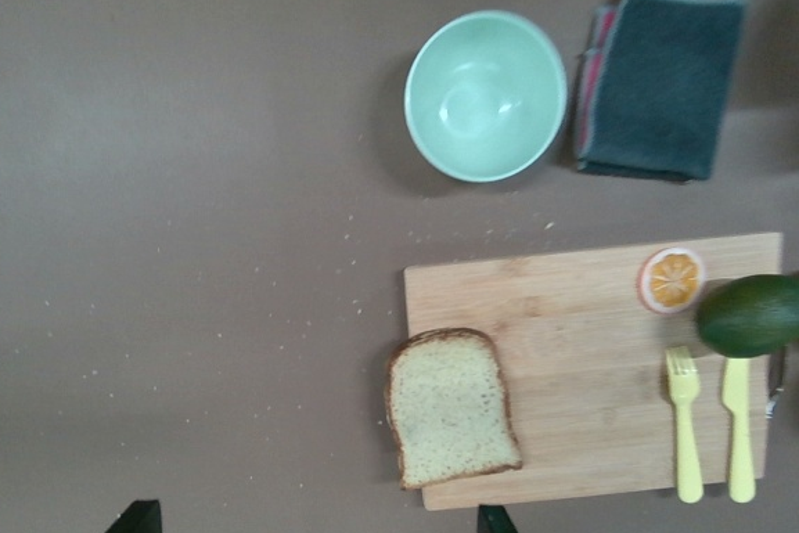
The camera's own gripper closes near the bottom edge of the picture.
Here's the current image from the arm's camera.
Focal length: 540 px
lateral and vertical gripper move to the blue bowl near (486, 92): 0.118 metres right; 0.215 metres up
left/right shift for the wooden cutting board near (572, 330): 0.206 metres right
Wrist image vertical direction from the tool axis for the wooden cutting board near (572, 330): Up
the blue bowl near (486, 92) ahead of fingertips along the tool axis: 0.298 metres
